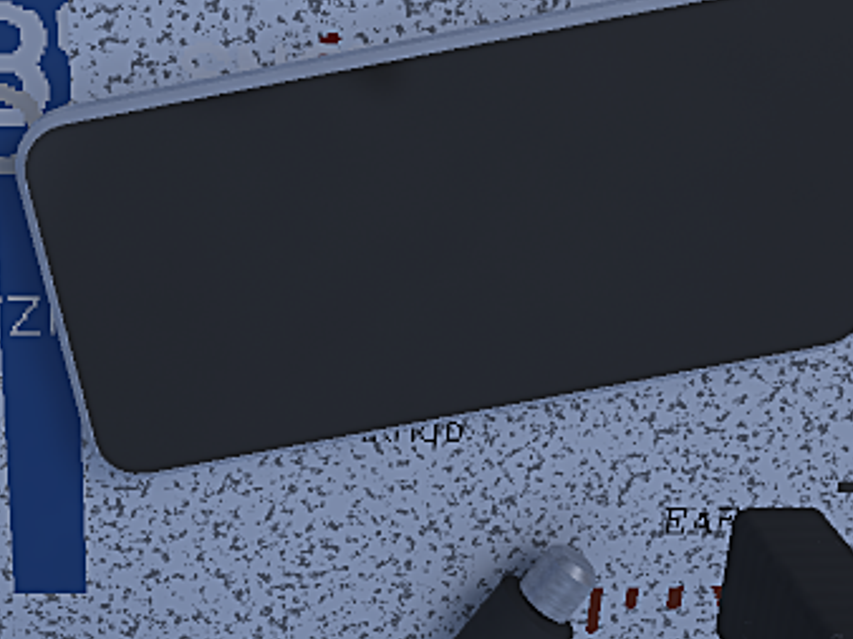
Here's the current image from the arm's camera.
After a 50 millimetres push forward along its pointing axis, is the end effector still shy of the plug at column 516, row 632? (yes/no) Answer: yes
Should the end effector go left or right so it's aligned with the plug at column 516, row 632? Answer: right
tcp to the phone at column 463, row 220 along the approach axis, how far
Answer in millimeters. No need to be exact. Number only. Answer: 120
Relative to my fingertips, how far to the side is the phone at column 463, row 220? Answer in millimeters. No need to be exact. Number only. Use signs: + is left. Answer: -40
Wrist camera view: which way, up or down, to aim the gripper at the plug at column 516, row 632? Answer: down
